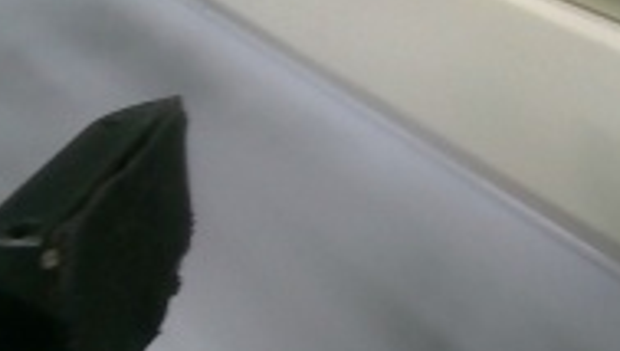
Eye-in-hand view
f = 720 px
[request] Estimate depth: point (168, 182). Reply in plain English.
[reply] 8.6cm from the camera.
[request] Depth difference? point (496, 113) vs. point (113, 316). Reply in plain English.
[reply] Approximately 10.6cm.
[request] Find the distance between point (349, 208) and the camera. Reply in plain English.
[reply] 19.6cm.
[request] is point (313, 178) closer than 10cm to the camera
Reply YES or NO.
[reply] NO
